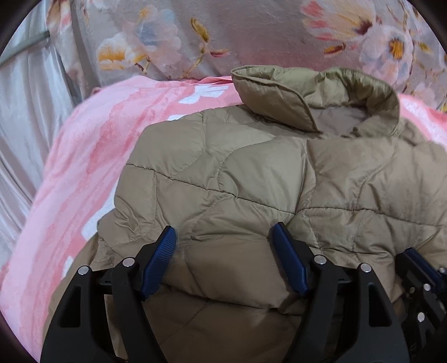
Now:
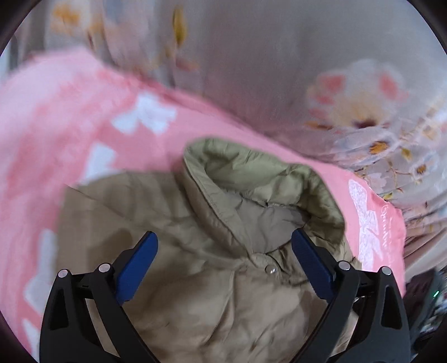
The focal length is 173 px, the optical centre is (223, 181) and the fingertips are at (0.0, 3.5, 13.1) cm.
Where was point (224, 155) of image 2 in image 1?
[264, 73]
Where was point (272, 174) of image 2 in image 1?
[310, 78]
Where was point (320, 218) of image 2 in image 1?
[369, 97]
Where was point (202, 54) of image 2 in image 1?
[225, 39]
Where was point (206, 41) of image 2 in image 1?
[222, 30]
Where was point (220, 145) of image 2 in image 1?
[258, 68]
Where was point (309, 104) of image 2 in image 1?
[314, 33]
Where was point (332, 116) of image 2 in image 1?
[337, 34]
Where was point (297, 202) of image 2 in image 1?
[348, 100]
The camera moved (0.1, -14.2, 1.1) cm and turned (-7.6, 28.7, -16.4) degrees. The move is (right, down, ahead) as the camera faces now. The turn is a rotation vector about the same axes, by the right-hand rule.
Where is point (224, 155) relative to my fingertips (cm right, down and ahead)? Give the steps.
In image 1: (264, 73)
Lens distortion: too large to triangulate
Estimated depth ≈ 18.0 cm
Right of the camera = (x - centre x) × depth / focal length = (224 - 223) × 18.0 / 173 = 0.1 cm
Down from the camera = (y - centre y) × depth / focal length = (155 - 181) × 18.0 / 173 = -2.7 cm
Offset = (right, down, depth) - fingertips = (0.1, -2.7, 18.0) - (0.0, 3.5, 13.1) = (0.1, -6.2, 4.9) cm
Between the fingers? no
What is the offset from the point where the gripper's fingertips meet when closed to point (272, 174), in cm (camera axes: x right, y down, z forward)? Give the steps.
In image 1: (310, 78)
Lens distortion: too large to triangulate
Estimated depth ≈ 21.1 cm
Right of the camera ≈ 6.2 cm
Down from the camera ≈ -0.8 cm
Offset = (right, down, depth) - fingertips = (6.2, -0.8, 21.1) - (0.0, 3.5, 13.1) = (6.2, -4.3, 8.0) cm
Between the fingers? no
